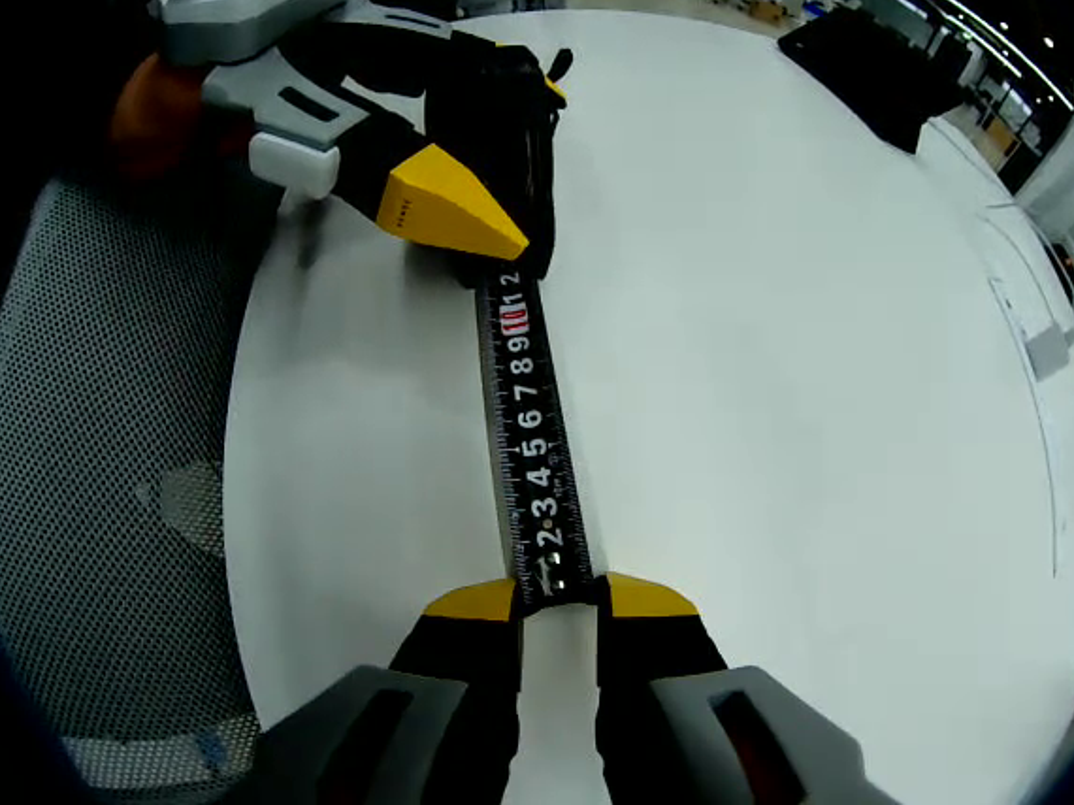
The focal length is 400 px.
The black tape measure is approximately 23 millimetres in width.
